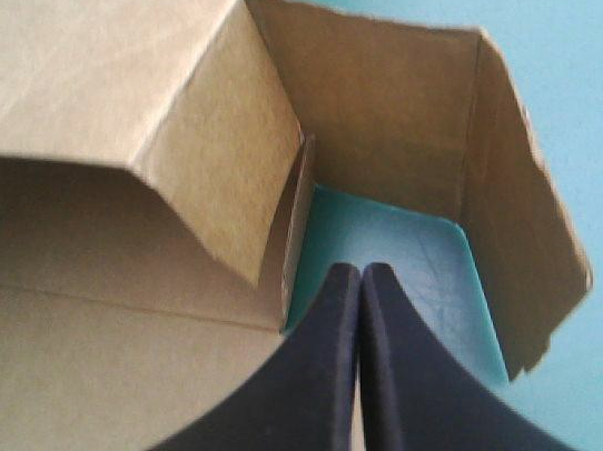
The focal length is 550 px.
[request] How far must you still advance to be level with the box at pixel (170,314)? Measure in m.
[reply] Close to 0.197m.
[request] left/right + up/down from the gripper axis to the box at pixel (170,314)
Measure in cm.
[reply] In gripper coordinates, pointing the fingers straight at the box at pixel (170,314) calls for a shift of 12.1cm left and 14.9cm down.
